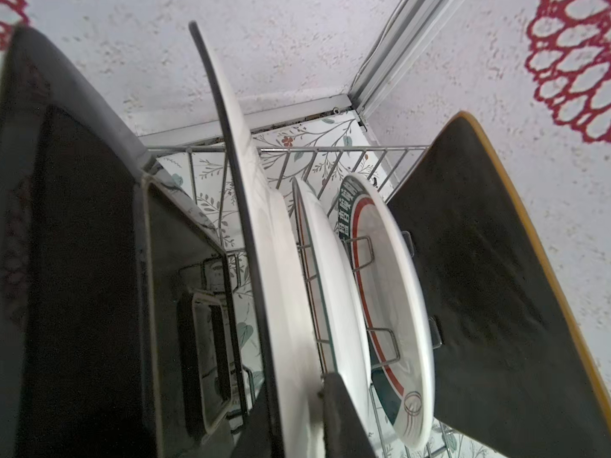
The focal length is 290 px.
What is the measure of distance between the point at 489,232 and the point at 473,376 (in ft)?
0.387

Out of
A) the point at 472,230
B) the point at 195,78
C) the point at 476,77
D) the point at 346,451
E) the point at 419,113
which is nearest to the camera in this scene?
the point at 346,451

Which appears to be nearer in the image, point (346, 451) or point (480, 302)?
point (346, 451)

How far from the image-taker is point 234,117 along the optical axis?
8.4cm

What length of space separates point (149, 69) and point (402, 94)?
34.7 centimetres

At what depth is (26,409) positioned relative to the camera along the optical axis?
6.3 centimetres

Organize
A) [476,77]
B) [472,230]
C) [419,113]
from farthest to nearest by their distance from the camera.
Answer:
[419,113] > [476,77] > [472,230]

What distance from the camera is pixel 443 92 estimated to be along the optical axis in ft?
1.285

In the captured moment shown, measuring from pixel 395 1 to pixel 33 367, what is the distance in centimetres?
45.2

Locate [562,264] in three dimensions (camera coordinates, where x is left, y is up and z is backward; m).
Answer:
(-0.306, -0.039, -0.344)

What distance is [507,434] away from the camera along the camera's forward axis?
19.1 centimetres

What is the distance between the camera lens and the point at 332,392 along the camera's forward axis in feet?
0.267

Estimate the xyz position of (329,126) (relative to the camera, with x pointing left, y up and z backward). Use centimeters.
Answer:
(-3.5, 14.1, -41.9)

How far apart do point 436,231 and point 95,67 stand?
32.4 cm

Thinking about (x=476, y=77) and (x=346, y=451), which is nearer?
(x=346, y=451)

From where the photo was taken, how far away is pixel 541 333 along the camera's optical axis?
0.152m

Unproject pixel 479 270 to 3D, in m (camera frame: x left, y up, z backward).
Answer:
(-0.117, -0.026, -0.194)

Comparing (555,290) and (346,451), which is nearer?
(346,451)

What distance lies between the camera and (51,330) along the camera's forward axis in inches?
2.83

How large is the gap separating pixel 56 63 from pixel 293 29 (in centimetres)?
28.3

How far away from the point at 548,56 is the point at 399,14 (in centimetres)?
17.6

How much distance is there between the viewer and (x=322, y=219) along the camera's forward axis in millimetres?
162

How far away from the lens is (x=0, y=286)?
6.5 centimetres
